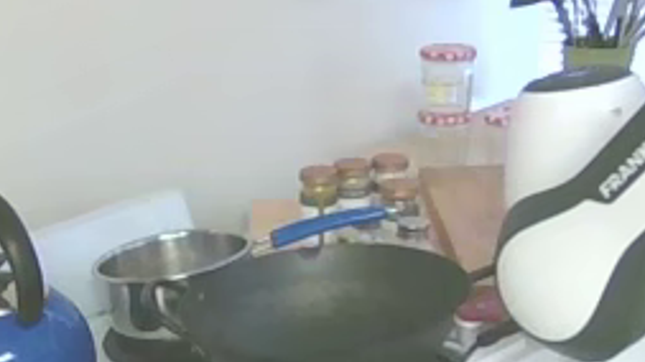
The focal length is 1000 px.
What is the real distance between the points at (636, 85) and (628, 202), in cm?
15.2
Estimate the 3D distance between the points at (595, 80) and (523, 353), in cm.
18.6
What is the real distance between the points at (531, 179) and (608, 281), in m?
0.144
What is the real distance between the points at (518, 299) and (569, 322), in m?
0.032
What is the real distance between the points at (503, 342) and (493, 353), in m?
0.011
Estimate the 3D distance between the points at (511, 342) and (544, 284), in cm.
15.5
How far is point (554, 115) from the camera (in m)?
0.616
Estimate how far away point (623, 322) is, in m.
0.522
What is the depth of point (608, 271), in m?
0.511
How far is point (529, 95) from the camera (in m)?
0.632
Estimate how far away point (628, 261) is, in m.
0.502
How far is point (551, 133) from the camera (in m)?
0.620
